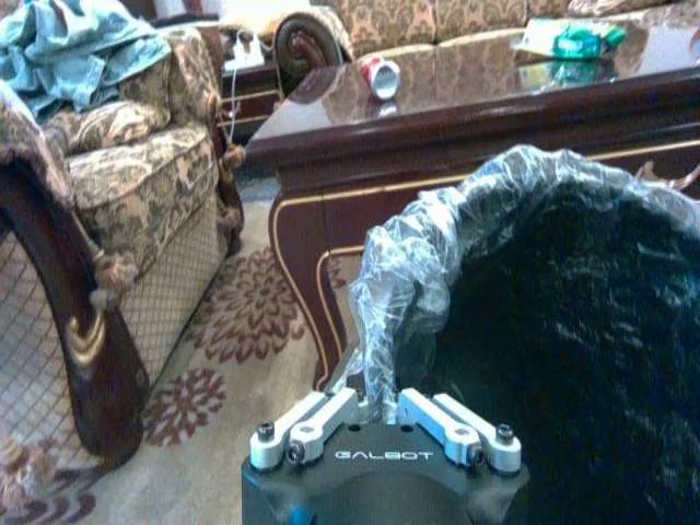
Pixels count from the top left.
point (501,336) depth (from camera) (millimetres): 265
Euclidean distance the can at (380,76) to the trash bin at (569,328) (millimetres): 569
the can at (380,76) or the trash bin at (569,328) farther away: can
